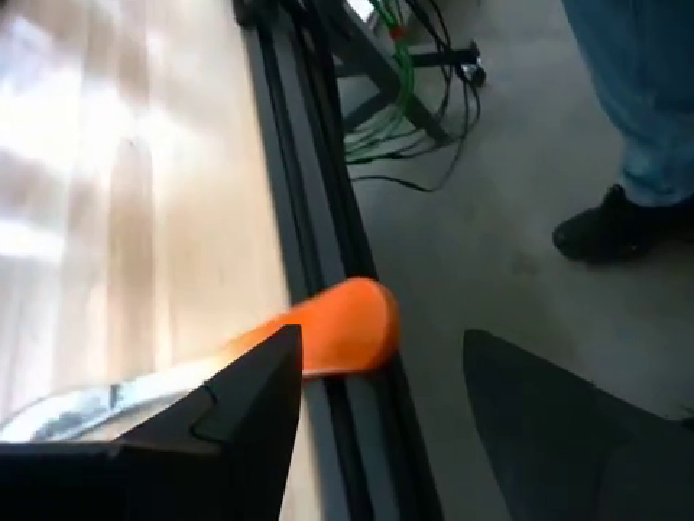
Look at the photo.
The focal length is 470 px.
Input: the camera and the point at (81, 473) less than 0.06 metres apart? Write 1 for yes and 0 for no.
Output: 1
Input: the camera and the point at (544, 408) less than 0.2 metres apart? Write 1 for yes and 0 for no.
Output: 1
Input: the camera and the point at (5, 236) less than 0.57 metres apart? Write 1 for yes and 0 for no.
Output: 1
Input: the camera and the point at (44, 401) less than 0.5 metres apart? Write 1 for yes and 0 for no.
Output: 1
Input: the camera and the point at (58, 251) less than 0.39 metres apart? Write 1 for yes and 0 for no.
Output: 1
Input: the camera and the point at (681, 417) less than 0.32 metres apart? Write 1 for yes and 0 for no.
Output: 0
